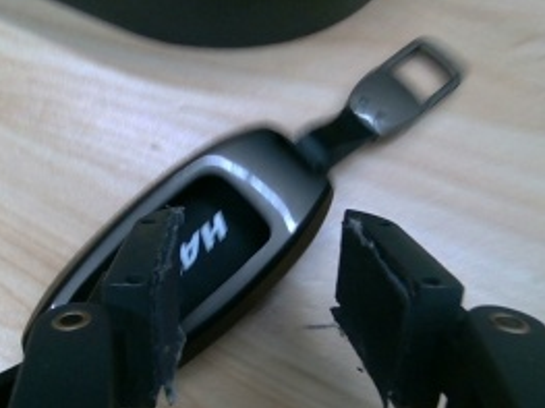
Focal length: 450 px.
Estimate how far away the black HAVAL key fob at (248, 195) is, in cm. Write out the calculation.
Actual size: about 3.7 cm
Opposite edges: (203, 150), (303, 250)
Apparent size = sqrt((303 - 203)^2 + (250 - 150)^2) = 141 px
Depth = focal length * actual size / apparent size = 450 * 3.7 / 141 = 11.8 cm
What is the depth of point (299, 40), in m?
0.15
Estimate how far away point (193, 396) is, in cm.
11.6
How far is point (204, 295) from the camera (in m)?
0.11
